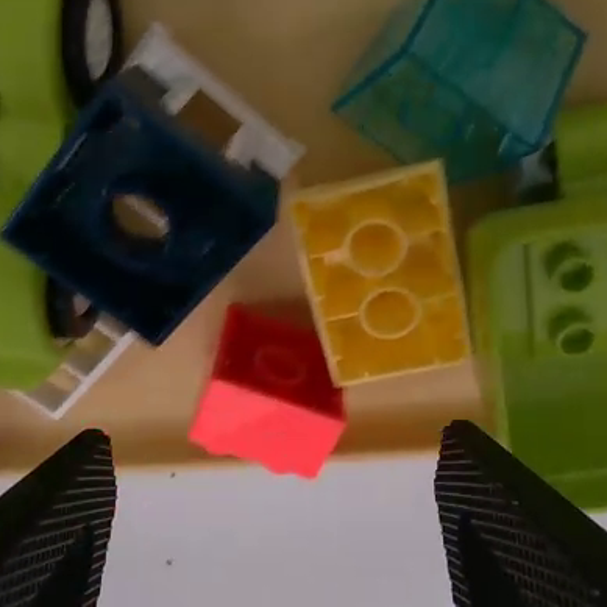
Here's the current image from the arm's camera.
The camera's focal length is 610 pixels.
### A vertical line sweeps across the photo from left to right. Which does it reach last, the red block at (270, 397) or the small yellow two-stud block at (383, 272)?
The small yellow two-stud block.

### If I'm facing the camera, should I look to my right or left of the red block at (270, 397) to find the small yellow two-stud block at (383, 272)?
Left.

